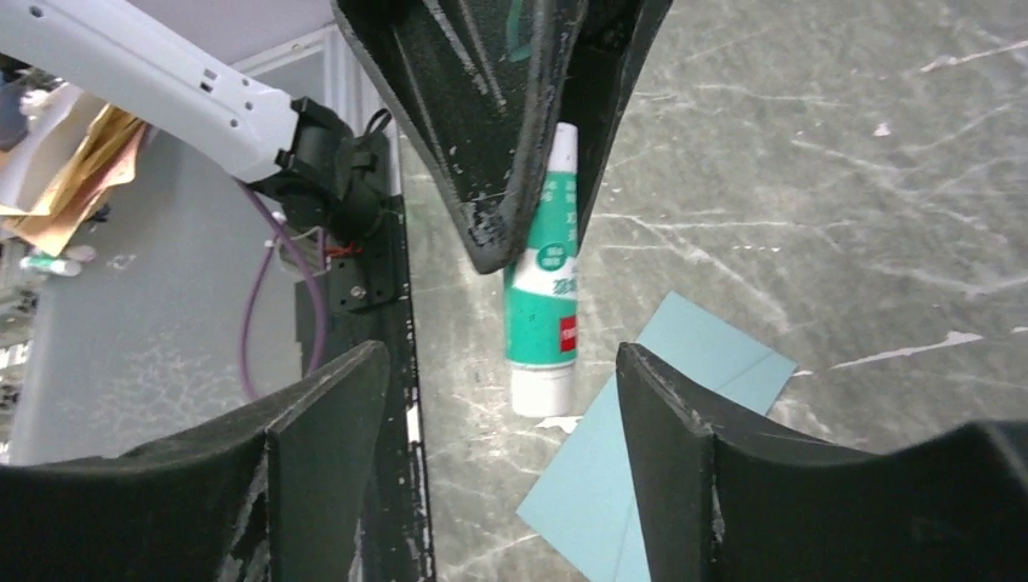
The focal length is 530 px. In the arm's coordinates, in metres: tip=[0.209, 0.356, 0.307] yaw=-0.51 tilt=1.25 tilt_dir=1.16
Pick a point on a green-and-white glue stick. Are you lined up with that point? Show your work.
Green-and-white glue stick: pixel (541, 278)
Spot straight below the gripper: (620, 441)
Gap right in the picture ≈ 0.017 m (as if seen from straight overhead; perspective puts the point's pixel left of the landing spot)
Gap up in the picture ≈ 0.013 m
Picture right, in the arm's axes = (cos(yaw), sin(yaw)) = (cos(-0.51), sin(-0.51)) = (0.873, -0.488)
Picture up, in the arm's axes = (-sin(yaw), cos(yaw)) = (0.488, 0.873)
Move = gap right × picture right + gap up × picture up = 0.017 × (0.873, -0.488) + 0.013 × (0.488, 0.873) = (0.021, 0.003) m
Goal = tip + move = (0.209, 0.356) + (0.021, 0.003) = (0.230, 0.359) m
Length of the move = √(0.021² + 0.003²) = 0.021 m
Lined up (within 0.02 m)? 0.021 ≥ 0.02, so no
